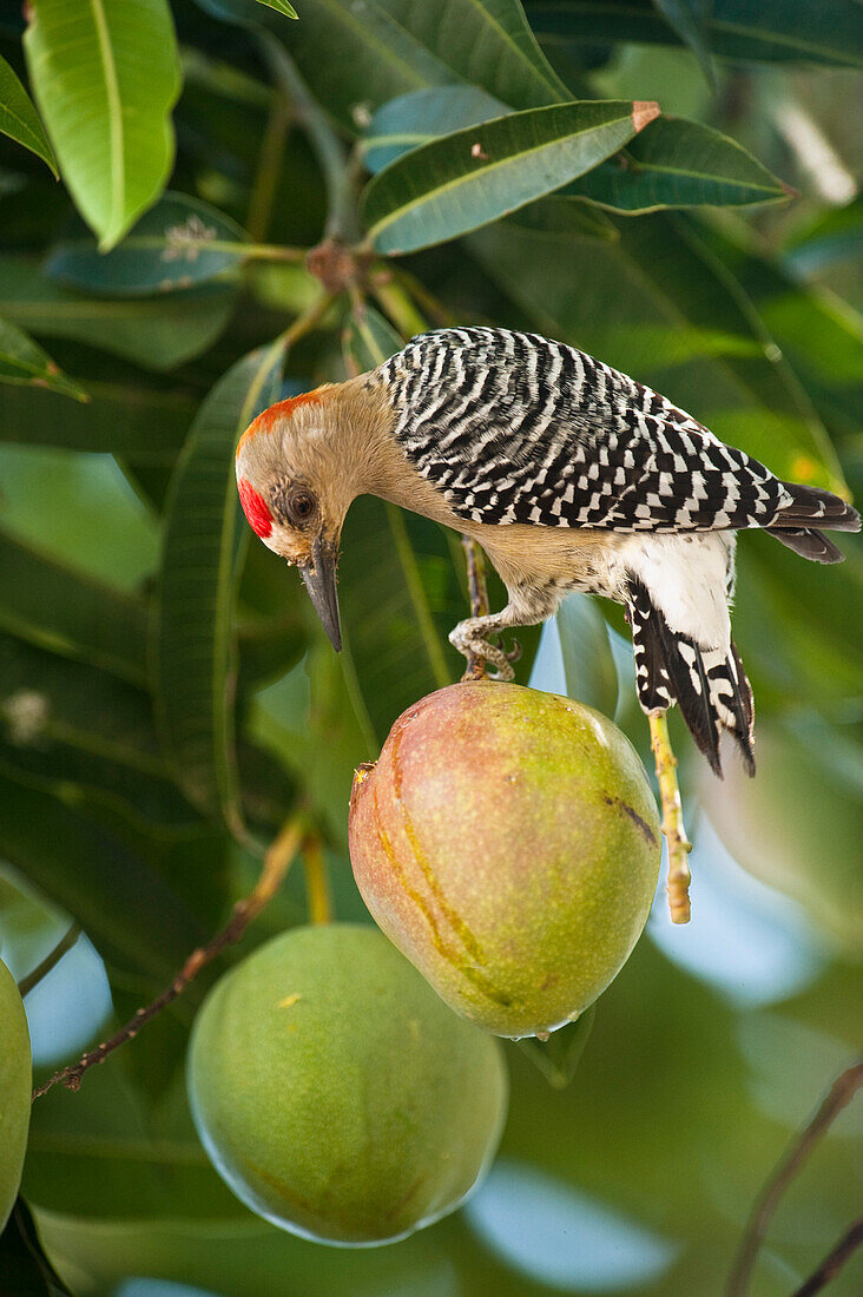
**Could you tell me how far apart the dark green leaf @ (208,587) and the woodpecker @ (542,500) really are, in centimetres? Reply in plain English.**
Between the dark green leaf @ (208,587) and the woodpecker @ (542,500), the distance is 14.8 centimetres.

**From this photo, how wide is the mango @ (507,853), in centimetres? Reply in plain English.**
Side to side, the width of the mango @ (507,853) is about 7.5 centimetres.

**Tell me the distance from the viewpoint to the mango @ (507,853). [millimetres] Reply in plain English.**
The mango @ (507,853) is at a depth of 445 millimetres.

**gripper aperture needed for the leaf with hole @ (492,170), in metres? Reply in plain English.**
The leaf with hole @ (492,170) measures 0.025 metres across.

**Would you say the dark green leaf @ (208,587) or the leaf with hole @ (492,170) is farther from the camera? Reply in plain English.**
Ranking the dark green leaf @ (208,587) and the leaf with hole @ (492,170) by depth, the farther comes out as the dark green leaf.

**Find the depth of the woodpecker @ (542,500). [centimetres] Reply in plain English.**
From the lens, the woodpecker @ (542,500) is about 48.2 centimetres away.

